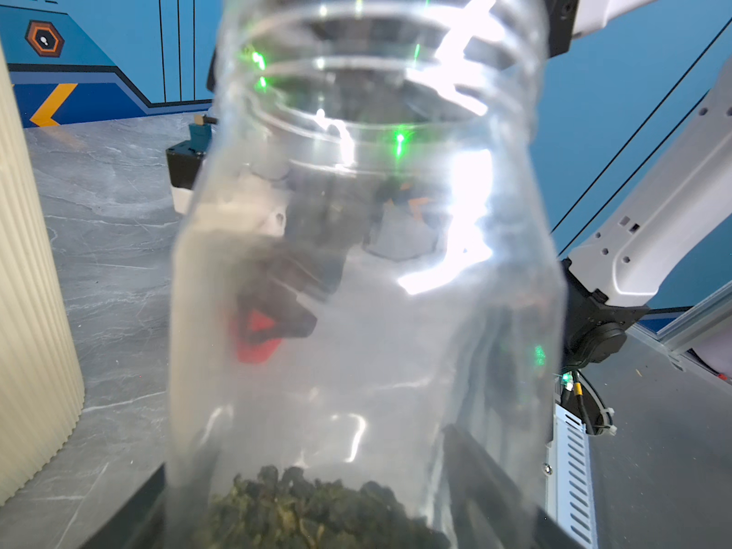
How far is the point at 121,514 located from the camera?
58mm

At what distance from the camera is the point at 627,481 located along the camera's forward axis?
0.376m

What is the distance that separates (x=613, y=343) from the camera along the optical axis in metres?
0.365

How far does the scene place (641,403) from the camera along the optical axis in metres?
0.484

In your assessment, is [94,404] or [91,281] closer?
[94,404]

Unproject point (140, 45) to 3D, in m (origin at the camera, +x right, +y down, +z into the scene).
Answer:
(-0.407, -0.389, 0.503)

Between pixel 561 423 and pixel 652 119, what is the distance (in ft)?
1.490

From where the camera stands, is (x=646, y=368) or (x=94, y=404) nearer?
(x=94, y=404)

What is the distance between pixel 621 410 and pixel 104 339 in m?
0.622

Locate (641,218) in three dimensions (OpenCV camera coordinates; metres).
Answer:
(0.249, -0.048, 0.313)

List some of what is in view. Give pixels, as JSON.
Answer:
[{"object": "jar", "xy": [365, 236]}]

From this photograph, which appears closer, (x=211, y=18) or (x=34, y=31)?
(x=34, y=31)

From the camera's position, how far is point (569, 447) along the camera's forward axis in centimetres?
37.8

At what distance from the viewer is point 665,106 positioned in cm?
50.8

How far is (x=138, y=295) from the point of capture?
297 millimetres

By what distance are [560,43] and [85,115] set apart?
27.16 inches

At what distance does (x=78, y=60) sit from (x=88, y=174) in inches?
8.40

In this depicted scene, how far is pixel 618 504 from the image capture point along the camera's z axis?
1.151ft
